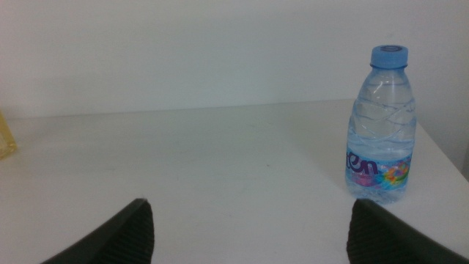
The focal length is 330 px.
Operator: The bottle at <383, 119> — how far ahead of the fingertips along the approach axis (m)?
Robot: About 0.202 metres.
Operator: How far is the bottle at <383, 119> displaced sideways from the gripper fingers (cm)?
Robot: About 13.5 centimetres right, I think.
